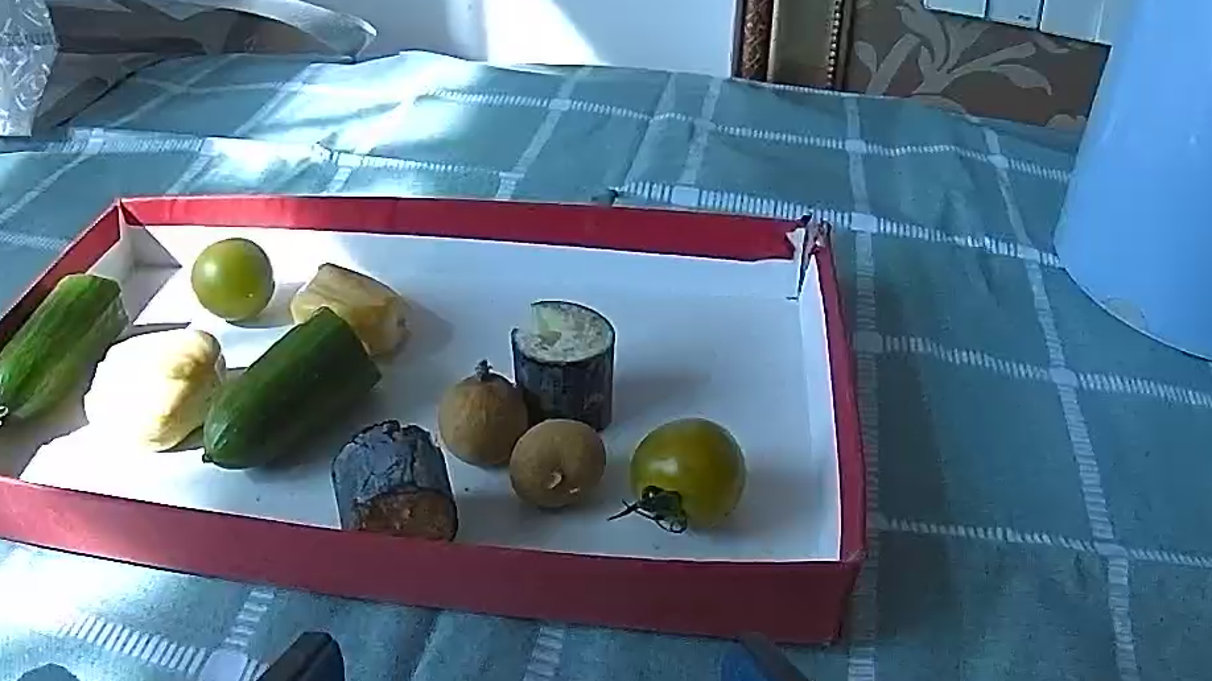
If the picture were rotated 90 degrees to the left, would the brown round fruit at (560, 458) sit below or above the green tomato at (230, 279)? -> Above.
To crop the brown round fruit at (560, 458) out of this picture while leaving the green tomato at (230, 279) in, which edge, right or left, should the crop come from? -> Right.
